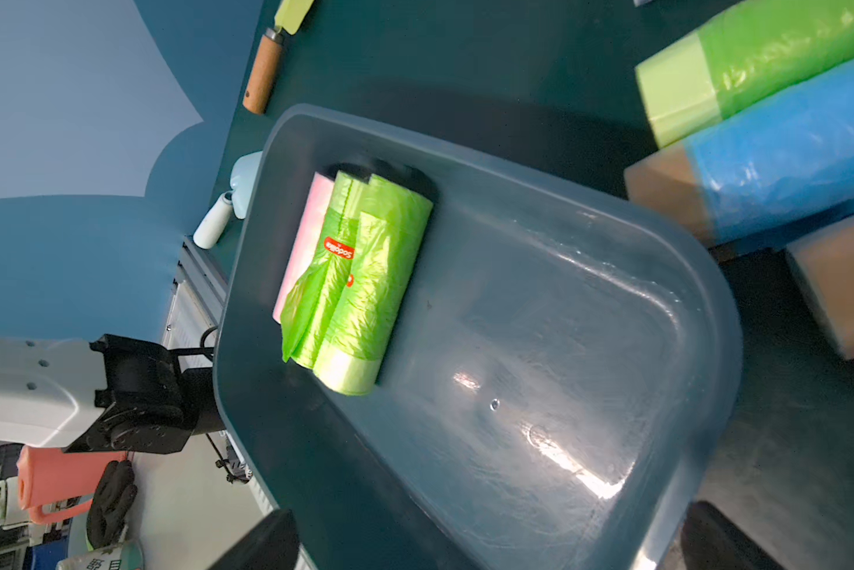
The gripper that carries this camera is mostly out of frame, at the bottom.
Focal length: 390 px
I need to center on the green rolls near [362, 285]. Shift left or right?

Left.

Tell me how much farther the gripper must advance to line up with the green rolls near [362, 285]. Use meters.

0.197 meters.

